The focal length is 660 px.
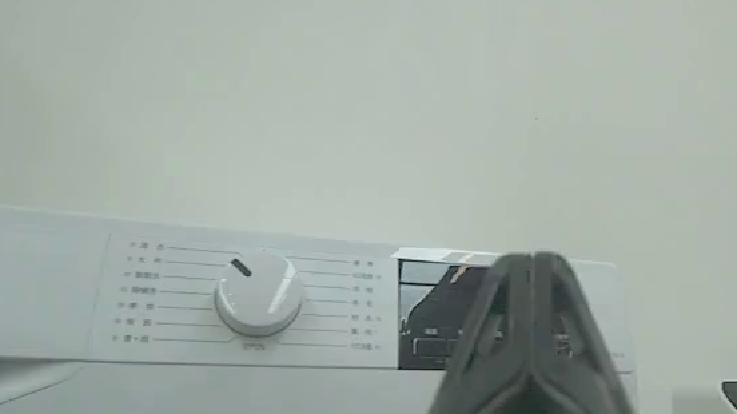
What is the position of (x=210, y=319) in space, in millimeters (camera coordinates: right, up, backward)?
(-104, -77, -477)

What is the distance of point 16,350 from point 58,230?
8.0 cm

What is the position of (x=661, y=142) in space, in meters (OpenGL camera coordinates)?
(0.457, 0.106, -0.971)

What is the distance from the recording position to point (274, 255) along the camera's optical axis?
0.49 metres

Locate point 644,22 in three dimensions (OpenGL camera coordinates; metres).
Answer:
(0.444, 0.310, -1.016)

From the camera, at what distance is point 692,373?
90.0 cm

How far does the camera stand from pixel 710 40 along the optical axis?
3.384ft

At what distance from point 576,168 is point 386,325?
1.798 ft

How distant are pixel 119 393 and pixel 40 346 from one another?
0.181 feet

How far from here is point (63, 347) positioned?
46.0 cm

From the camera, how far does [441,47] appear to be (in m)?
0.95

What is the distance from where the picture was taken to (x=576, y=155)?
0.94m

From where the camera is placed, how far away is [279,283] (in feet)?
1.57

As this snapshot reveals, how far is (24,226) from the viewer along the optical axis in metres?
0.48

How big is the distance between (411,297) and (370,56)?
0.51 metres

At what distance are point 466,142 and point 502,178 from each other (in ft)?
0.24

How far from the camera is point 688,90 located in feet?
3.28
